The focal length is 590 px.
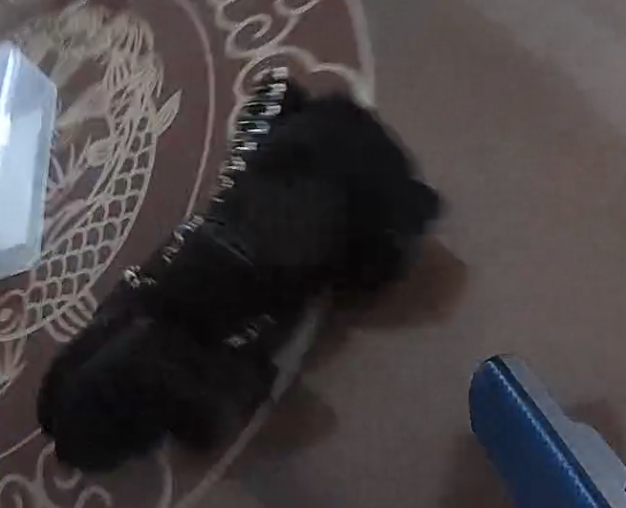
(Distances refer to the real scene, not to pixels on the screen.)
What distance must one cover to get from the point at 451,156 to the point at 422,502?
0.298ft

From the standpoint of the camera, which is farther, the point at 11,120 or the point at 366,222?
the point at 11,120

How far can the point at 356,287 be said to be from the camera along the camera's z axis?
150 mm

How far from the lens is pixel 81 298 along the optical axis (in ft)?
0.62

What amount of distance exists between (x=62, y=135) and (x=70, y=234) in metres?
0.05

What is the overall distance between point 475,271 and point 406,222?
0.081ft

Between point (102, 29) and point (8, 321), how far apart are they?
0.448ft

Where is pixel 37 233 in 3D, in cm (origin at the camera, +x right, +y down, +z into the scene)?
(-10.2, -0.6, 20.2)

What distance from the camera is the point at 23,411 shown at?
0.591ft

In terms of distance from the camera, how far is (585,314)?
5.20 inches

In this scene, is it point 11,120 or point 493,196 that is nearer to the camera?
point 493,196

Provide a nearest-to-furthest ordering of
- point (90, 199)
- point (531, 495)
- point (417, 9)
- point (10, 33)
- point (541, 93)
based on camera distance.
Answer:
point (531, 495) → point (541, 93) → point (417, 9) → point (90, 199) → point (10, 33)

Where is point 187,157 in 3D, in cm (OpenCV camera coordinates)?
(-4.2, -3.2, 19.2)

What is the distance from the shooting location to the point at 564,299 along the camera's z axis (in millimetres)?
135

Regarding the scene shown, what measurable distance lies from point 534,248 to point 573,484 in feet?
0.24

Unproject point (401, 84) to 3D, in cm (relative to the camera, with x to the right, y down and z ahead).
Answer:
(2.8, -5.0, 17.2)

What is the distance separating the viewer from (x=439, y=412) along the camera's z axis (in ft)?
0.45

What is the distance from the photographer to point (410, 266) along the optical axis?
0.501ft

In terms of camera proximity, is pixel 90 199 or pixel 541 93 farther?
pixel 90 199

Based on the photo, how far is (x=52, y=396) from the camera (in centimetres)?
14.1

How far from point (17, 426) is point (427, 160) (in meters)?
0.16

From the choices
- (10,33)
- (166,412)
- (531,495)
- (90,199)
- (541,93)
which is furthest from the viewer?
(10,33)

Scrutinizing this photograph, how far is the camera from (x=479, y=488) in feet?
0.42
